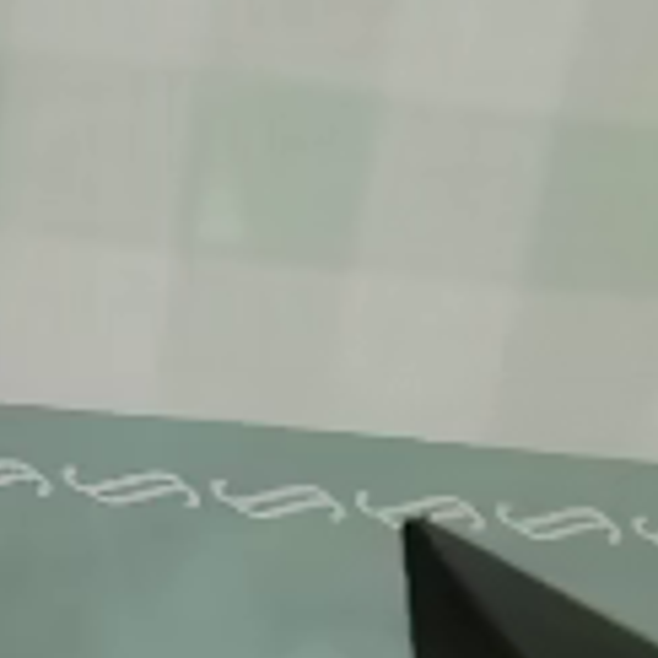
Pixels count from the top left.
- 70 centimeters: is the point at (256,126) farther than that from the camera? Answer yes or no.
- No.
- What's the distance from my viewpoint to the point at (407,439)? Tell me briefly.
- Somewhere near 30.6 centimeters.
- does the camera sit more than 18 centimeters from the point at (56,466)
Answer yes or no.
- Yes.
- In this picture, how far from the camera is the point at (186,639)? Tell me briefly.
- 31.2 centimeters, roughly.
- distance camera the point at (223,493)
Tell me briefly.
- Looks like 30.0 centimeters.
